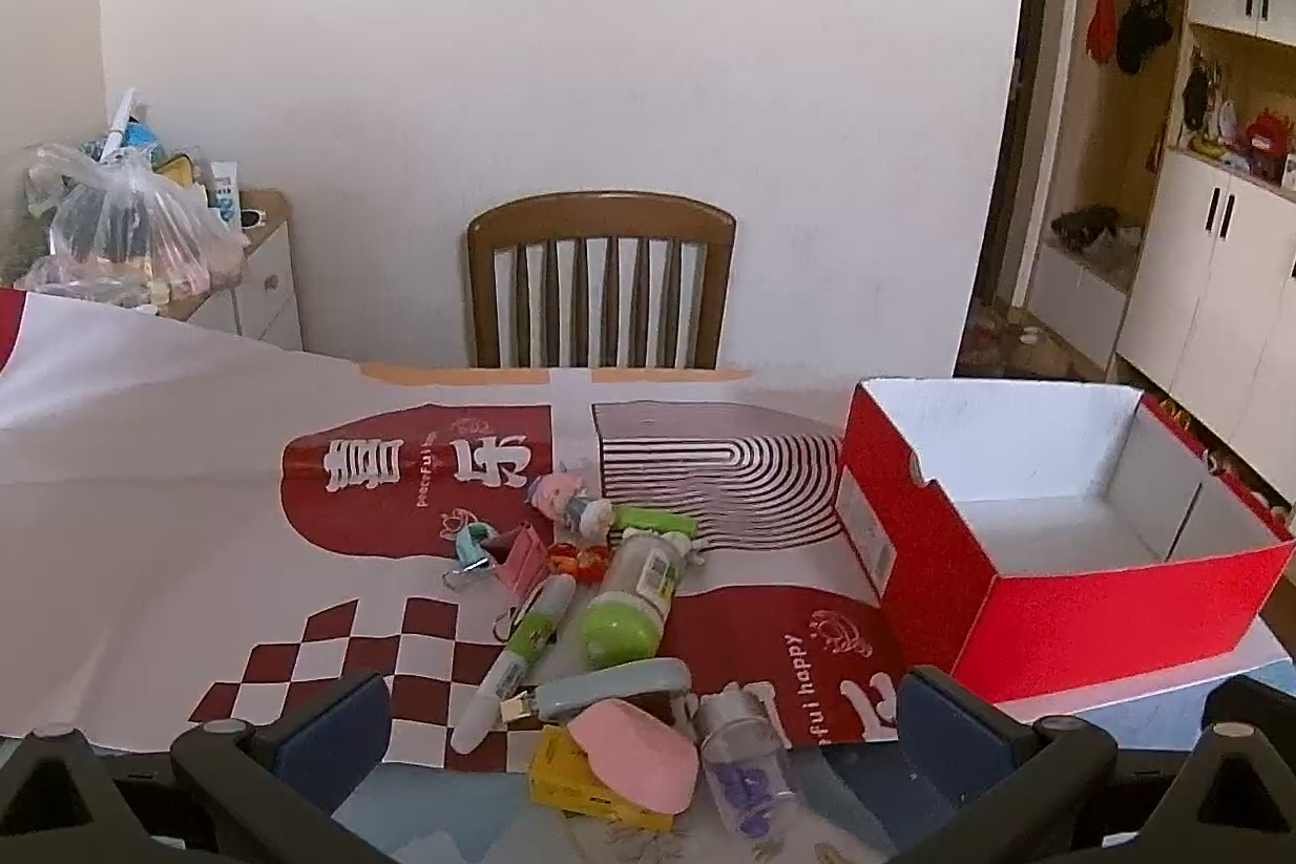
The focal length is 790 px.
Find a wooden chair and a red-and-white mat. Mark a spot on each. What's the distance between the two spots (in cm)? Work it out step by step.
Wooden chair: at (602, 282), depth ≈ 137.8 cm
Red-and-white mat: at (108, 513), depth ≈ 52.9 cm
Difference in the image plane ≈ 52.8 cm
Depth difference = 137.8 − 52.9 = 84.9 cm
Total distance = √(difference in the image plane² + depth difference²) = √(52.8² + 84.9²) = 100.0 cm
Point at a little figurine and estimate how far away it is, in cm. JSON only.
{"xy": [567, 503], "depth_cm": 55.0}
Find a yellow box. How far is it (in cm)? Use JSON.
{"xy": [572, 783], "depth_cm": 35.4}
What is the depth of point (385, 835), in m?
0.348
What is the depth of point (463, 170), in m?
1.239
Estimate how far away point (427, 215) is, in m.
1.273
